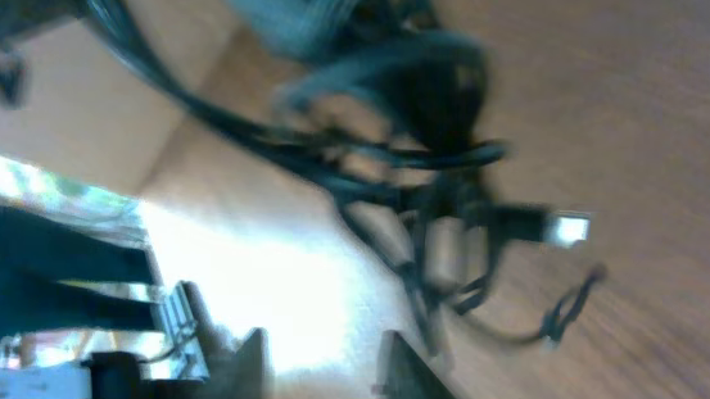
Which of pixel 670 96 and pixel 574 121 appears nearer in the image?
pixel 670 96

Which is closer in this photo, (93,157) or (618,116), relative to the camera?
(618,116)

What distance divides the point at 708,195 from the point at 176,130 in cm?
83.2

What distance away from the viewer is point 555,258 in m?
0.325

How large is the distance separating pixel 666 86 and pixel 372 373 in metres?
0.331

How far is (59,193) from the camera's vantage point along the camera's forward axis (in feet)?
7.568

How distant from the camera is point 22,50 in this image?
636 mm

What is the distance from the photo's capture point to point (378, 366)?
387 mm

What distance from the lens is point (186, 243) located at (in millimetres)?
671

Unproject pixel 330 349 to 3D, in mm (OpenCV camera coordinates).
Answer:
(-26, 154, 426)

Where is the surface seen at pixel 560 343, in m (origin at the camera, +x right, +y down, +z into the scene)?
(0.146, 0.103, 0.305)

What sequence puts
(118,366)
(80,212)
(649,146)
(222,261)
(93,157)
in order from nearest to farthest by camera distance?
(649,146) → (118,366) → (222,261) → (93,157) → (80,212)

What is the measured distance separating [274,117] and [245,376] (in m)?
0.575

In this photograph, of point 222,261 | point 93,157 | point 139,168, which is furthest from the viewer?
point 139,168

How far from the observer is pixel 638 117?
0.321 meters

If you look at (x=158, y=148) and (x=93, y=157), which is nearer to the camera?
(x=93, y=157)

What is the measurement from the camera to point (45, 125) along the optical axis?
27.91 inches

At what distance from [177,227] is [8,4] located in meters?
0.657

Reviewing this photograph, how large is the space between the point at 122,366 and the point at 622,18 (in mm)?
559

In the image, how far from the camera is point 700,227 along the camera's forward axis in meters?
0.279

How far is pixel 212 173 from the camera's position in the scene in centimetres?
68.9

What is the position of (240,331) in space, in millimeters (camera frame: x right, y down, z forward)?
(-145, 168, 521)

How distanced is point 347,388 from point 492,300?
0.164 metres
